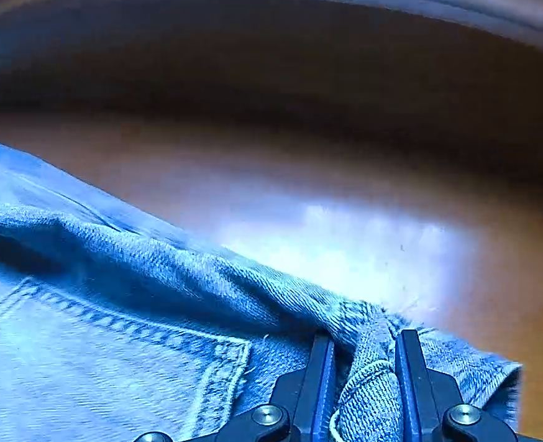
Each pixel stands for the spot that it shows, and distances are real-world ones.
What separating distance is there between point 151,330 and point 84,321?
0.04 metres

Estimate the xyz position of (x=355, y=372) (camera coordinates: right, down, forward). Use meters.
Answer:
(0.021, 0.041, 0.095)

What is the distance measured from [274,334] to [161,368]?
0.05m

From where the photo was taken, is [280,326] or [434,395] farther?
[280,326]

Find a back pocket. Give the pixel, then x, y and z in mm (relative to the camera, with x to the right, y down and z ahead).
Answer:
(68, 374), at (-93, 63, 140)

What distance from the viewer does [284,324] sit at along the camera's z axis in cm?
12.5

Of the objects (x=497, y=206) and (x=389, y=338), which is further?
(x=497, y=206)

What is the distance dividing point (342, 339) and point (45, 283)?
15.8 centimetres

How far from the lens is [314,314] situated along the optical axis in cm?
11.4

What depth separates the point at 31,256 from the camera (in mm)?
174

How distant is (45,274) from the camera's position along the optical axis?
175 mm

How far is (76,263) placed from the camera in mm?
162

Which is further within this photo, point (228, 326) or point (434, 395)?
point (228, 326)

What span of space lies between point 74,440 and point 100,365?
38 millimetres

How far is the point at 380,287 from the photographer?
0.20m

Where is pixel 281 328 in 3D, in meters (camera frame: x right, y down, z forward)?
(0.003, 0.037, 0.127)

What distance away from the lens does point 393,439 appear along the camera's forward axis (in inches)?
2.91

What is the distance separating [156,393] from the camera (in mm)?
129
